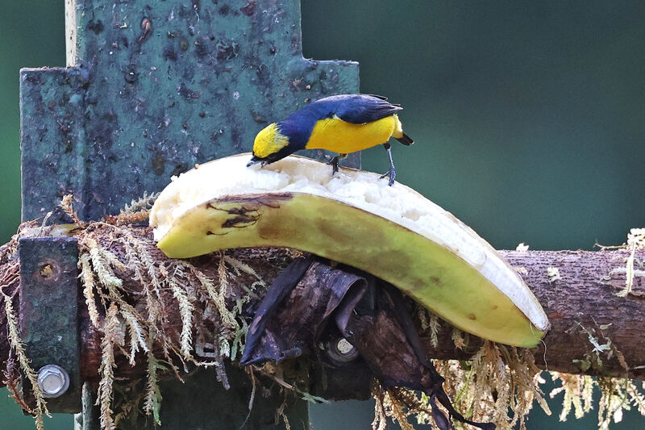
[INFO] the surface at (27, 106) camera range: 66.9 cm
[INFO] Distance (the surface at (193, 309), the yellow and blue bird at (334, 130)): 13.4 cm
[INFO] closer to viewer the surface at (237, 139) vs the surface at (193, 309): the surface at (193, 309)
[INFO] the yellow and blue bird at (334, 130) camera distance: 63.1 cm
